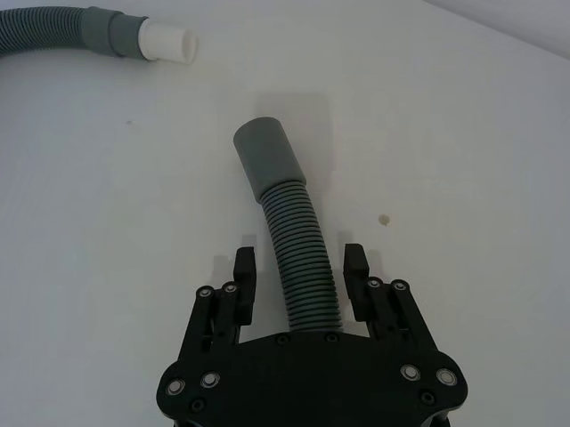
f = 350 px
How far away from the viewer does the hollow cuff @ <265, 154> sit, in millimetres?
180 millimetres
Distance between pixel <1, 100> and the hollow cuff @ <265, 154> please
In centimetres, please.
16.8 centimetres
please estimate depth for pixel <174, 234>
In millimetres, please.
180 millimetres
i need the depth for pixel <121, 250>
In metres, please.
0.178 metres
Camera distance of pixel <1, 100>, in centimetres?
20.9 centimetres
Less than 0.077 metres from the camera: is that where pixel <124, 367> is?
no
